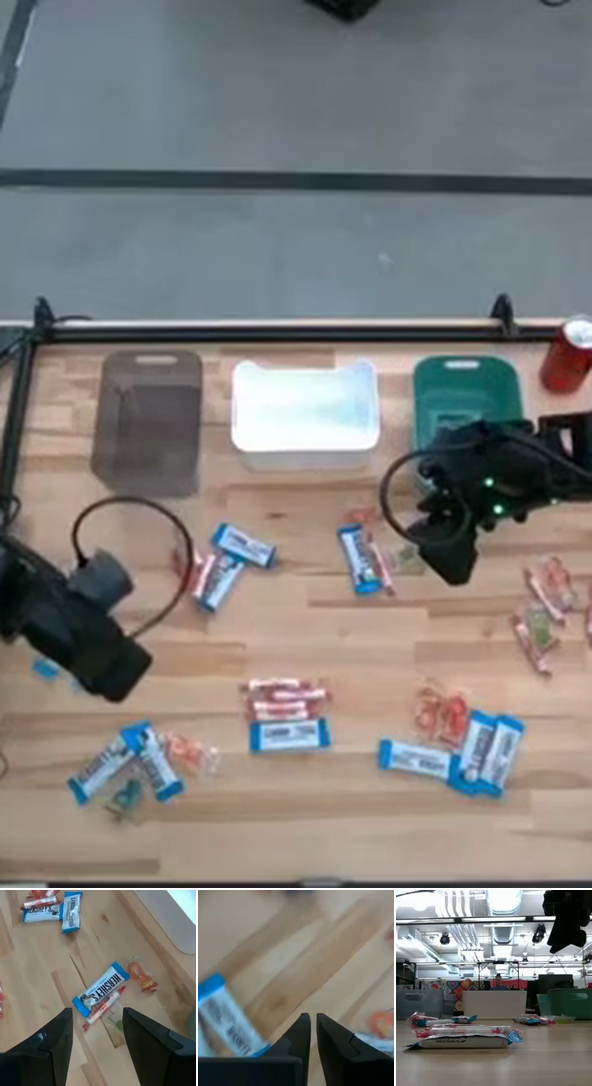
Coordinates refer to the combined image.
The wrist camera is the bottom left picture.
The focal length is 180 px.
After going 9 cm forward, am I still short of the red-and-white bar near <103, 1006>?
=> Yep
How far are you from the blue-and-white bar near <100, 990>? Measure from the fingertips.
=> Approx. 15.9 cm
Checking alignment with the red-and-white bar near <103, 1006>: does the arm go left or right?
=> Right
